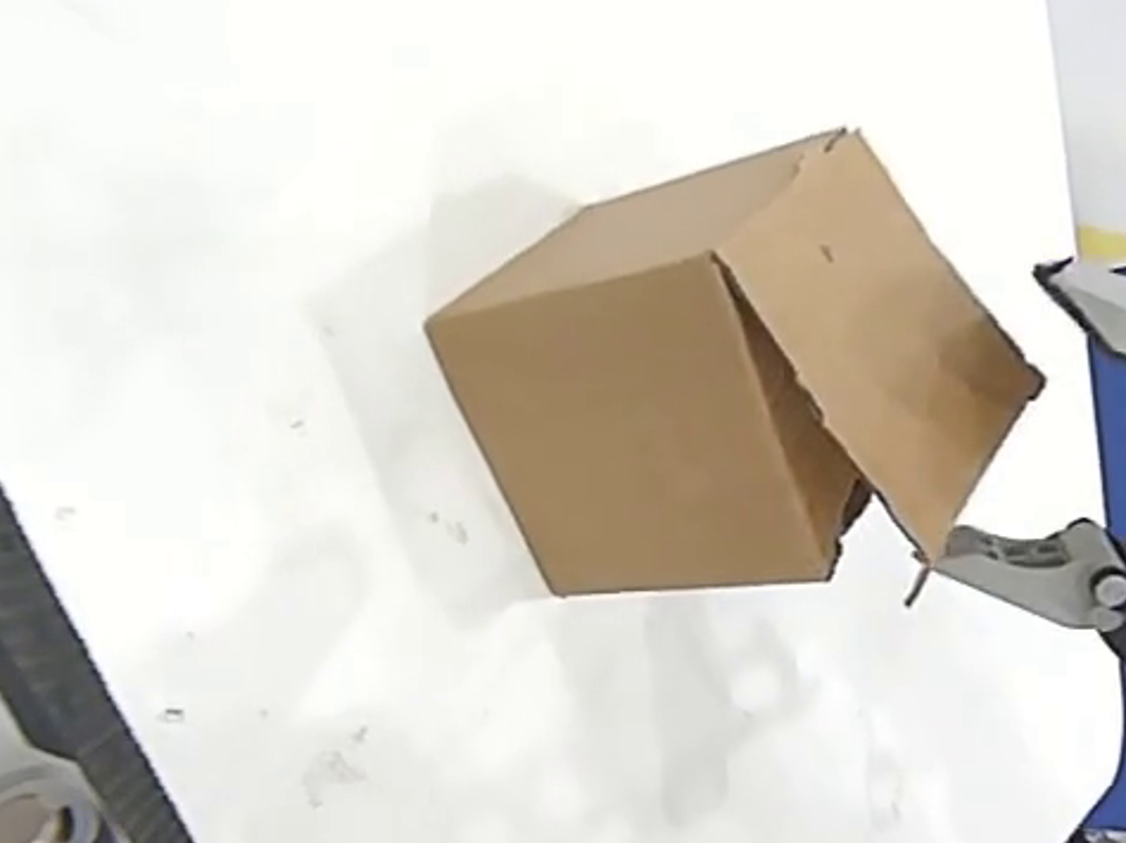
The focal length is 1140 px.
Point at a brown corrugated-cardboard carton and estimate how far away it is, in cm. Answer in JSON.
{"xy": [690, 383], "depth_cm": 24.2}
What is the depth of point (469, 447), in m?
0.277
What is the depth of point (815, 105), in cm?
44.6
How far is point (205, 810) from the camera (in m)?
0.212
